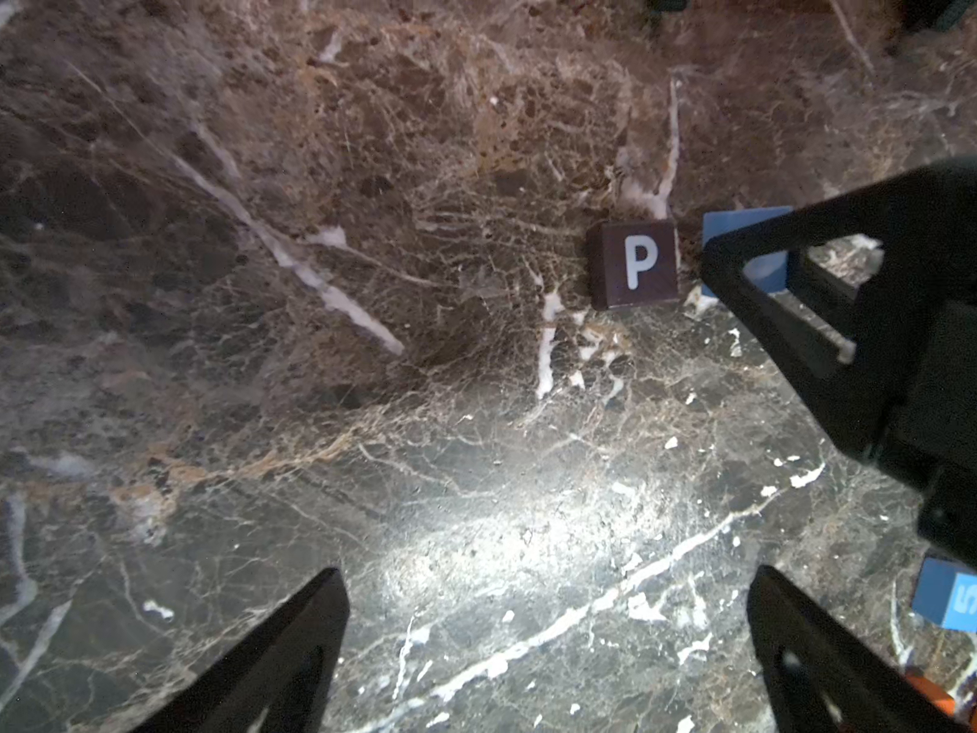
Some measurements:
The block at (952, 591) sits 10.2 inches from the gripper's fingertips.
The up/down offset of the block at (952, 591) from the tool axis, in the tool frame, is 4.5 inches down.
